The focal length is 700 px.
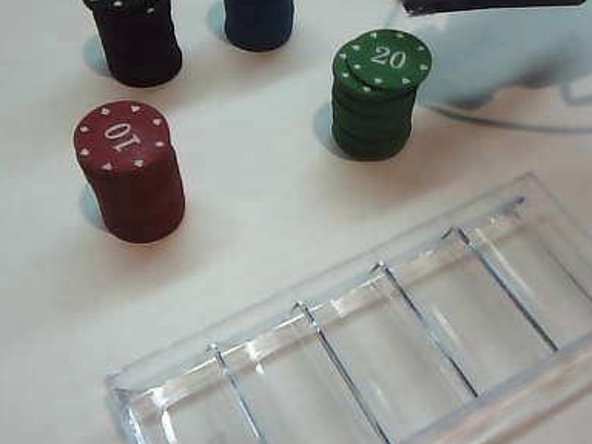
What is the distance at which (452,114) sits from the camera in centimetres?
37.0

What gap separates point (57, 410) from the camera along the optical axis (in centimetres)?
27.5

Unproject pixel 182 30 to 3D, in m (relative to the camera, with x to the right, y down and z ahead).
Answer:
(-0.065, -0.110, 0.399)

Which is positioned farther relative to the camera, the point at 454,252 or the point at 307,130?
the point at 307,130

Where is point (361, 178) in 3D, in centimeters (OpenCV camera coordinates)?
(3.2, -2.2, 34.4)

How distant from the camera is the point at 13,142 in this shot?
1.144 ft

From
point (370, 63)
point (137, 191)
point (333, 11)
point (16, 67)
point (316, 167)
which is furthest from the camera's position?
point (333, 11)

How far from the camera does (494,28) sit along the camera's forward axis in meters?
0.409

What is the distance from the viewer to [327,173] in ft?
1.133

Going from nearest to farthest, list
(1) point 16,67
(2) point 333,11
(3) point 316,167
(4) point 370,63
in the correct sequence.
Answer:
(4) point 370,63, (3) point 316,167, (1) point 16,67, (2) point 333,11

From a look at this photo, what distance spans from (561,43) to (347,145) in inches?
6.03

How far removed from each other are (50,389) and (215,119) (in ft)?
0.511

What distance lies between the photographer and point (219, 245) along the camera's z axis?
1.048 feet

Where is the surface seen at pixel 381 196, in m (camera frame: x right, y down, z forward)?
(0.041, -0.012, 0.339)

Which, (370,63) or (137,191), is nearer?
(137,191)

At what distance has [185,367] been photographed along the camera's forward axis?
0.287 metres

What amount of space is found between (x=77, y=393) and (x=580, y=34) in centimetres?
33.4

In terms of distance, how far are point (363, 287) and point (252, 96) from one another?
0.126m

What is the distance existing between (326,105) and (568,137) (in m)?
0.126

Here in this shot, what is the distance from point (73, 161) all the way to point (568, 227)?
0.788 ft

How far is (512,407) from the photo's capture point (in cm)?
28.3

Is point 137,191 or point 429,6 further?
point 429,6

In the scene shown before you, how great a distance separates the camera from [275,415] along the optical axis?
0.909 feet
